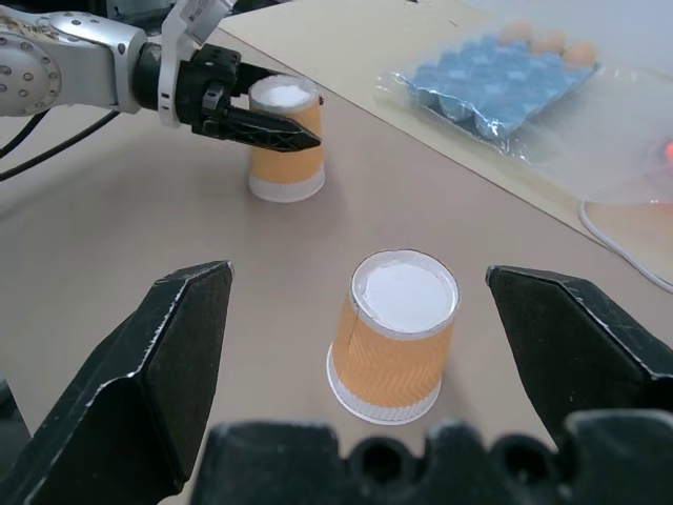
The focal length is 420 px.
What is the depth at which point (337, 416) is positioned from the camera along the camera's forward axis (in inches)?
9.33

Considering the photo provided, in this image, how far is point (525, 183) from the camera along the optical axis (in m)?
0.399

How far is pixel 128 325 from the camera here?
0.065 m

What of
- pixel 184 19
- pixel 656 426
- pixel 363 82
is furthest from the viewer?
pixel 363 82

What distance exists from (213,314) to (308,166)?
0.285 m

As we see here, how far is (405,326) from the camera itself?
0.190 meters

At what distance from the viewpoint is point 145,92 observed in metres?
0.309

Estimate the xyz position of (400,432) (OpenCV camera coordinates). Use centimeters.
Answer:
(3.9, 10.5, 23.2)

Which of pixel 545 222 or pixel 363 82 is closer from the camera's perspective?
pixel 545 222

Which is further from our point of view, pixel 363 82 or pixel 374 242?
pixel 363 82

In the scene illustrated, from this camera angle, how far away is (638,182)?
0.402 metres

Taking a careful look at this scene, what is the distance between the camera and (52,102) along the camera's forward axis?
29.4 centimetres

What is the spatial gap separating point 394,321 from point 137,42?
0.889ft

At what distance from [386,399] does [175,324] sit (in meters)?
0.186

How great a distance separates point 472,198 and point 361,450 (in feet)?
1.195

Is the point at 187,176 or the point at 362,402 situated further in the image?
the point at 187,176

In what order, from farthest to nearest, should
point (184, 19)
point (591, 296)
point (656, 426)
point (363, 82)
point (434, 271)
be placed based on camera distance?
point (363, 82) → point (184, 19) → point (434, 271) → point (591, 296) → point (656, 426)

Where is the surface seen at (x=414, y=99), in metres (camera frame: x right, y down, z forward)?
(0.102, -0.178, 0.503)

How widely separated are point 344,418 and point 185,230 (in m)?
0.191

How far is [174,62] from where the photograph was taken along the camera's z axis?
290 mm

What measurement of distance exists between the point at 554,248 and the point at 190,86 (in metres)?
0.313

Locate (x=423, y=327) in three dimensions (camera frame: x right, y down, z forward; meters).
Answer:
(0.043, 0.037, 0.190)

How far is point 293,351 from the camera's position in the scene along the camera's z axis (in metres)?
0.264
